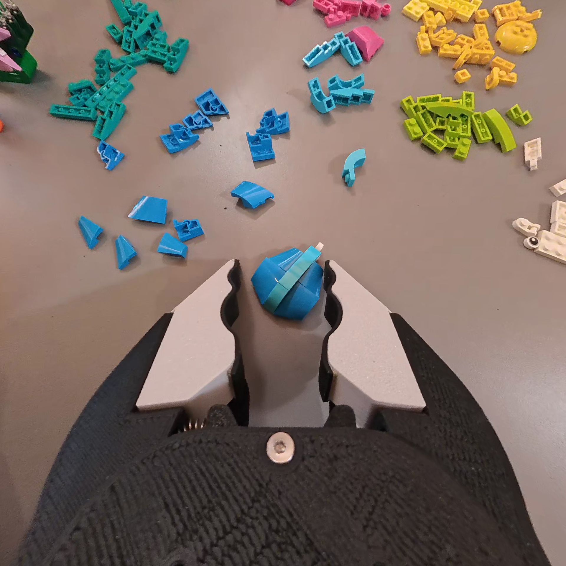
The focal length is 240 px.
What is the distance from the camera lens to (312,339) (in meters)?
0.145

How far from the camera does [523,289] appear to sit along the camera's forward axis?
0.152 metres

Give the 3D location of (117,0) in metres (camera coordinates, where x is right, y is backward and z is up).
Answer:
(-0.137, -0.197, 0.234)

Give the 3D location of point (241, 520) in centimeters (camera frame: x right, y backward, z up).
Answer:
(-0.7, -4.1, -4.1)

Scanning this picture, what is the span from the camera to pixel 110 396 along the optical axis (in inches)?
2.52

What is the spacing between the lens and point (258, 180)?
16.9 centimetres

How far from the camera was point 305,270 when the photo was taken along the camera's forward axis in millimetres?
138

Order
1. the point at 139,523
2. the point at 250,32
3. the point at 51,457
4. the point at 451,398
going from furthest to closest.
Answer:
the point at 250,32, the point at 51,457, the point at 451,398, the point at 139,523

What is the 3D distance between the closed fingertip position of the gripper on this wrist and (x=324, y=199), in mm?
55

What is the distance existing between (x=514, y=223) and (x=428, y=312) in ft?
0.289

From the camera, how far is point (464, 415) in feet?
0.195

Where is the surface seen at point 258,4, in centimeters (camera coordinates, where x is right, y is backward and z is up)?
(-2.1, -20.6, 24.2)

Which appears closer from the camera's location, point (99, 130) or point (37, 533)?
point (37, 533)

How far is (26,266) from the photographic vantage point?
0.155 m

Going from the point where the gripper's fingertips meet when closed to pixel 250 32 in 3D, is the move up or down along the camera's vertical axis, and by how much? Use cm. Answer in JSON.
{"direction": "up", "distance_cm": 19.6}

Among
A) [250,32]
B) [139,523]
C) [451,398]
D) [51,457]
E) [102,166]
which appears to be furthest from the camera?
[250,32]

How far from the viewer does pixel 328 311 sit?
0.360 ft

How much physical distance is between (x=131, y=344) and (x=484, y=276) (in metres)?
0.226

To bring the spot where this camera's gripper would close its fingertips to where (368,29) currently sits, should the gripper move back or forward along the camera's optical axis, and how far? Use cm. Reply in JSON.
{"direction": "forward", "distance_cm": 3.7}

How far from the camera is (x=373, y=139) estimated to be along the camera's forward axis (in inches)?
6.94

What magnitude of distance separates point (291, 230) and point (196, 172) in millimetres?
81

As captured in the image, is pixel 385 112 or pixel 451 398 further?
pixel 385 112

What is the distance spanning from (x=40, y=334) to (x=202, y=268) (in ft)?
0.343

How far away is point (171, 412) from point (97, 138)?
0.207m

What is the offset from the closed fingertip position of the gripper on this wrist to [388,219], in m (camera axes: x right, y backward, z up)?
(0.073, -0.009, 0.030)

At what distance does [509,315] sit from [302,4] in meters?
0.296

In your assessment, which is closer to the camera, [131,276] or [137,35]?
[131,276]
